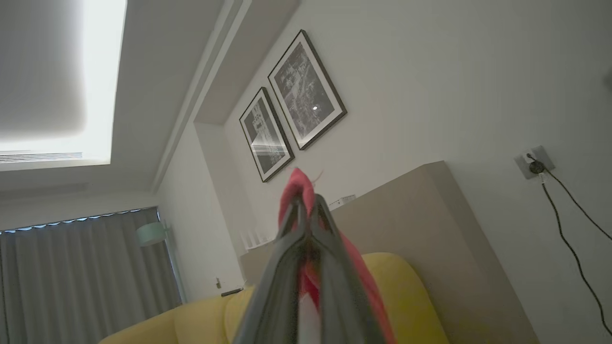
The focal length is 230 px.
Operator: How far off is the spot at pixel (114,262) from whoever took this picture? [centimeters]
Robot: Close to 277.0 centimeters.
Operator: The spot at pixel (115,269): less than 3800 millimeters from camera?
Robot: Yep
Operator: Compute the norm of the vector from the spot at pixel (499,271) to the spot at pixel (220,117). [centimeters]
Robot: The distance is about 226.6 centimeters.
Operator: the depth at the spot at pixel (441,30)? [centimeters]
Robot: Estimated at 95.7 centimeters.
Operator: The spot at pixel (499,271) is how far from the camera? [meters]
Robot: 0.835 meters, roughly.
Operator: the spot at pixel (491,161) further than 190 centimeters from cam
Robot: Nope
